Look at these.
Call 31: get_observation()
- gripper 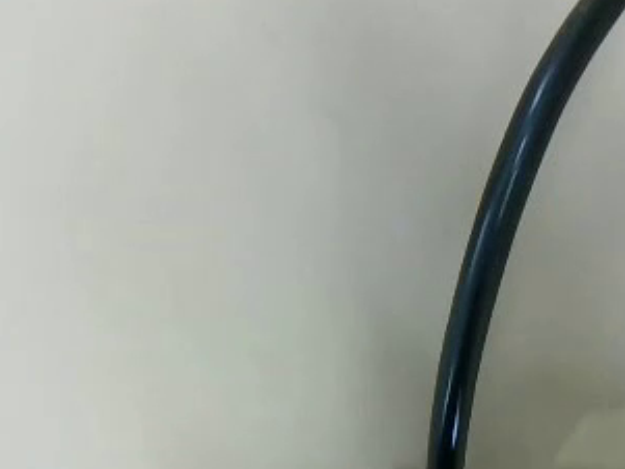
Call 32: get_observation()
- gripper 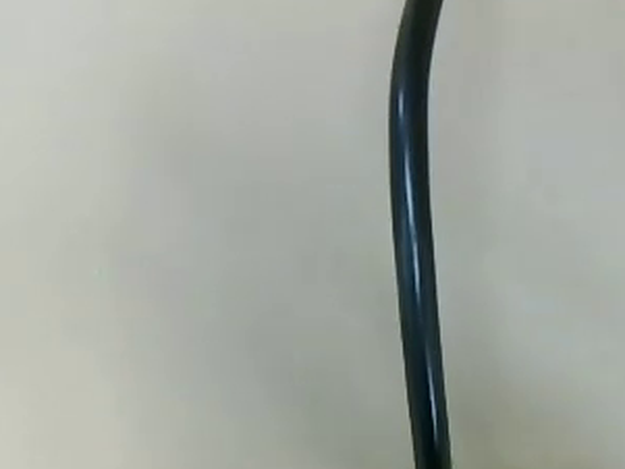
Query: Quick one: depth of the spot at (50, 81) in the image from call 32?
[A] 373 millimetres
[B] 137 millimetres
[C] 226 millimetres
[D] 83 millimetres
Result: C
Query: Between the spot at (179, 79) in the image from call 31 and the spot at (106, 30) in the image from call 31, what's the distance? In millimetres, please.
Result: 24 millimetres
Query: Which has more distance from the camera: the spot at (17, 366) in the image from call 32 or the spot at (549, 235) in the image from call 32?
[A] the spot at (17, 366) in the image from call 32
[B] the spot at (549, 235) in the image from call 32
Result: A
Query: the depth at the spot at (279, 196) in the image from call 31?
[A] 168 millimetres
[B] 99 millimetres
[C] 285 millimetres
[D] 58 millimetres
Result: A
